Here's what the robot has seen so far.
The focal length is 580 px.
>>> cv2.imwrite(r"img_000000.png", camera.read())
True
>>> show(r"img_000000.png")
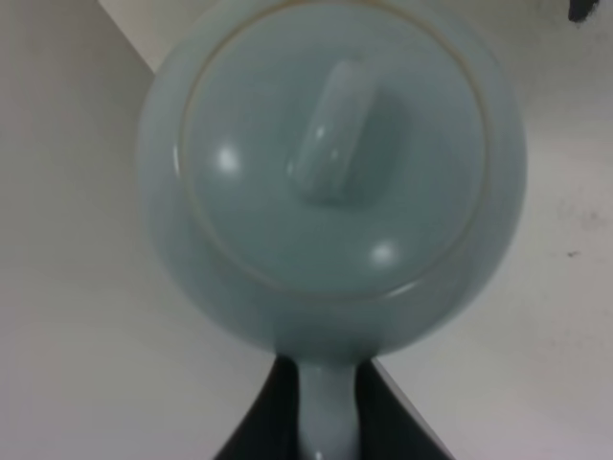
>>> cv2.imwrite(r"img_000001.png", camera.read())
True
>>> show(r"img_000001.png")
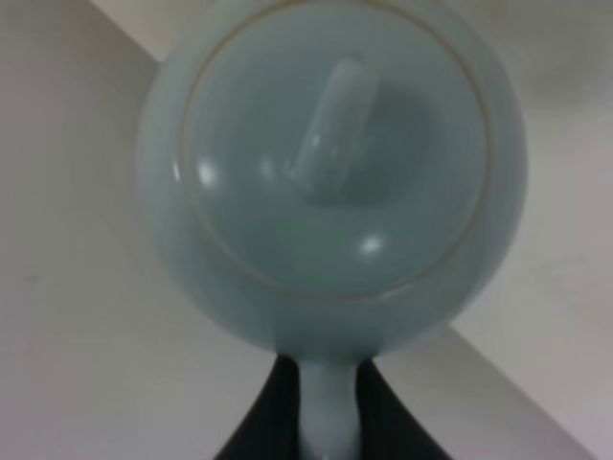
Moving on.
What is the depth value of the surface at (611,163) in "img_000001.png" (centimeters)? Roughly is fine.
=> Close to 19 cm.
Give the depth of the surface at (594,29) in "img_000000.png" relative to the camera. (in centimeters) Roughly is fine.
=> Estimated at 16 cm.
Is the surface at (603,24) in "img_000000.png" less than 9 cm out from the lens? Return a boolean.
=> False
